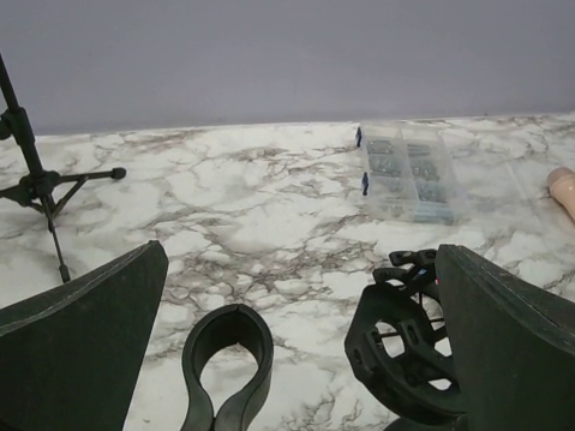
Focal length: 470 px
Q1. What's the camera's distance to the spot at pixel column 502, row 77?
A1. 85.1 centimeters

Q2. camera to the spot at pixel column 515, row 216 longer than camera to the spot at pixel column 569, row 421?
A2. yes

Q3. How far does the camera sit from the spot at pixel column 532, row 178?
A3. 75.7 centimeters

Q4. Between the spot at pixel column 107, row 144 and the spot at pixel column 307, row 268, how far is it?
A4. 37.5 centimeters

Q5. please estimate depth for the spot at pixel column 307, row 268
A5. 58.3 centimeters

Q6. What distance separates the spot at pixel column 409, row 151 from the camera?
A6. 75.9 centimeters

Q7. Give me the depth of the spot at pixel column 107, row 144.
A7. 73.0 centimeters

